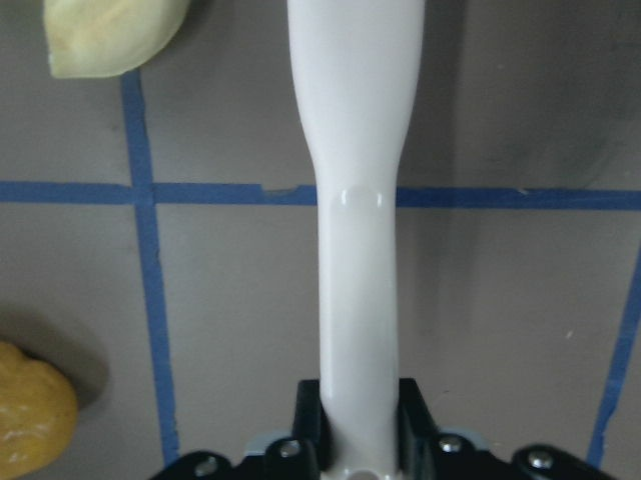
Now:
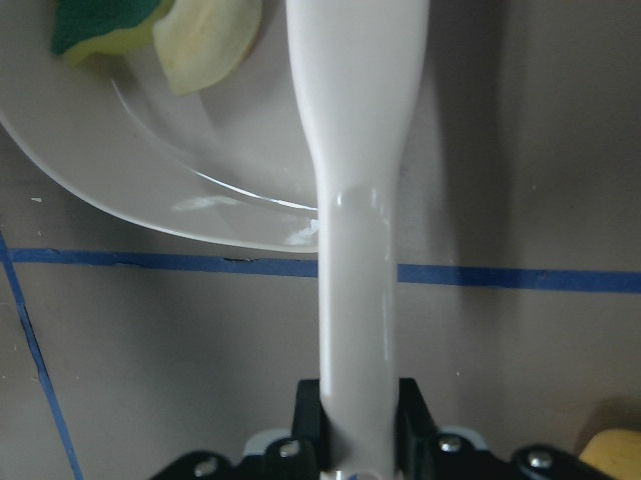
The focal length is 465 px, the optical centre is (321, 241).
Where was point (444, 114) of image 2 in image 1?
out of view
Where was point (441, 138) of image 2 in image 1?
out of view
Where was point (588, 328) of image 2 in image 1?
out of view
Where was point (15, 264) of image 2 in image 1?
out of view
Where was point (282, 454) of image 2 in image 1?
on the gripper
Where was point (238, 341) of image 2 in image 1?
out of view
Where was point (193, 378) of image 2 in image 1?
out of view
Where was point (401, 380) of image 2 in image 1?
on the gripper
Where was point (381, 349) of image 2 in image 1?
moved
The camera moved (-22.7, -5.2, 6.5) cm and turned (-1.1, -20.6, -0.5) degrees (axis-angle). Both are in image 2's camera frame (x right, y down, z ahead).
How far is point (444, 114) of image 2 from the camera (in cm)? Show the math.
Match in image 1: out of view, so can't triangulate
Estimated depth ≈ 19.6 cm
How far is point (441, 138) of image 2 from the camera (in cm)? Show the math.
Match in image 1: out of view, so can't triangulate
Estimated depth ≈ 20.0 cm
